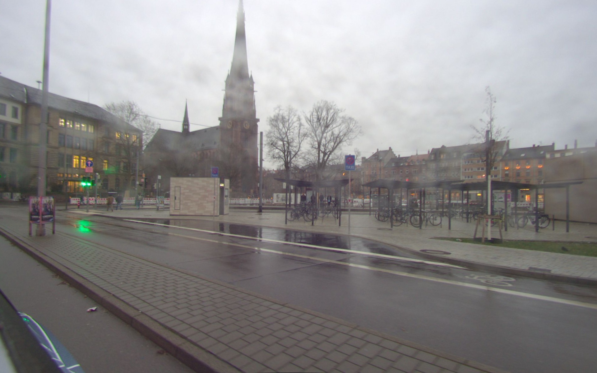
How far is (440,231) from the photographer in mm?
15532

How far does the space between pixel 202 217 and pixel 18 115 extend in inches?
2559

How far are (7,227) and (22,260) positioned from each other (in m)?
8.73

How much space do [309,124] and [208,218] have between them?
4738 cm

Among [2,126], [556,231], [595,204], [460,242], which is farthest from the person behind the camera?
[2,126]

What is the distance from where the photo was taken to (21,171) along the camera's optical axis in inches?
2281

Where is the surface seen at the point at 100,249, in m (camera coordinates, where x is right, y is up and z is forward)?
(-4.78, -1.54, 7.66)

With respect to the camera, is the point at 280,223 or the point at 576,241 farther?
the point at 280,223

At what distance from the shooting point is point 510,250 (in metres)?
9.37

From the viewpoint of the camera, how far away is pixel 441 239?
42.1 ft

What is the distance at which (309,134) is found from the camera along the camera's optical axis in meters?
61.3

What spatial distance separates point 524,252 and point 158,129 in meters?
70.1

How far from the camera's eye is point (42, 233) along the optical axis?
33.0ft

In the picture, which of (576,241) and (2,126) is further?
(2,126)

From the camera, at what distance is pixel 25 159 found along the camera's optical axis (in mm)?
63666

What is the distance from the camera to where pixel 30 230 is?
11.9 meters

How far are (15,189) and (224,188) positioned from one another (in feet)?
196

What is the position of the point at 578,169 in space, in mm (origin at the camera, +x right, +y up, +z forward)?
(19498, 1074, 21246)

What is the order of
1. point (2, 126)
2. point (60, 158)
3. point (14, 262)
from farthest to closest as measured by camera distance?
point (60, 158) → point (2, 126) → point (14, 262)

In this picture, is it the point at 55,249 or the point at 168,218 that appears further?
the point at 168,218

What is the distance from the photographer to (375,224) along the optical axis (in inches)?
725

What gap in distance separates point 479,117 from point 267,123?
2182 inches

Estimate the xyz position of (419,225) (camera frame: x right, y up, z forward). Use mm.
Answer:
(7410, -2317, 18259)
